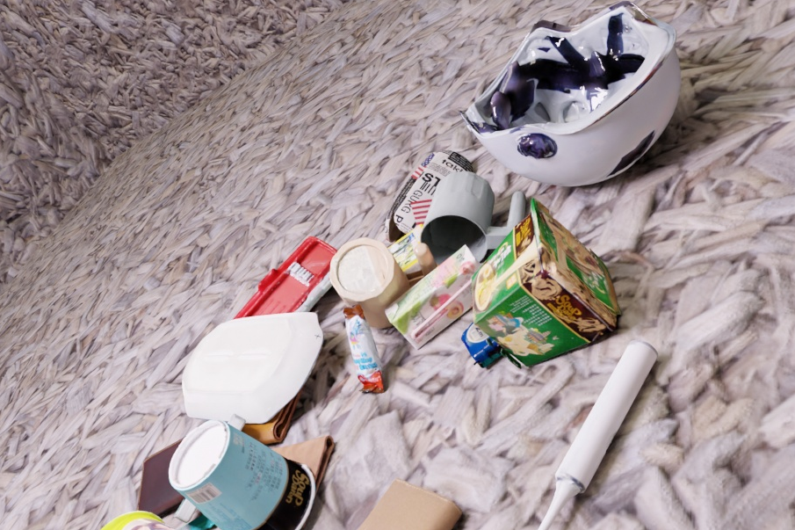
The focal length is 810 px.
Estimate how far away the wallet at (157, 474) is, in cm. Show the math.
Opposite edges: (157, 451), (161, 517)
True size ~ 8.3 cm
Size in pixels = sqrt((161 - 157)**2 + (517 - 451)**2) = 66 px
Distance = focal length * true size / size in pixels = 810 * 8.3 / 66 = 101.9 cm
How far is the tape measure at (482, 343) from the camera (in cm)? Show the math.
Opposite edges: (466, 329), (495, 363)
True size ~ 4.7 cm
Size in pixels = sqrt((495 - 466)**2 + (363 - 329)**2) = 45 px
Distance = focal length * true size / size in pixels = 810 * 4.7 / 45 = 84.6 cm
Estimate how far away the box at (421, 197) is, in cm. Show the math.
Opposite edges: (467, 159), (387, 240)
True size ~ 16.5 cm
Size in pixels = sqrt((467 - 387)**2 + (240 - 159)**2) = 114 px
Distance = focal length * true size / size in pixels = 810 * 16.5 / 114 = 117.2 cm
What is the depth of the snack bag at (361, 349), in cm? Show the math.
Opposite edges: (352, 306), (374, 392)
True size ~ 10.2 cm
Size in pixels = sqrt((374 - 352)**2 + (392 - 306)**2) = 89 px
Distance = focal length * true size / size in pixels = 810 * 10.2 / 89 = 92.8 cm
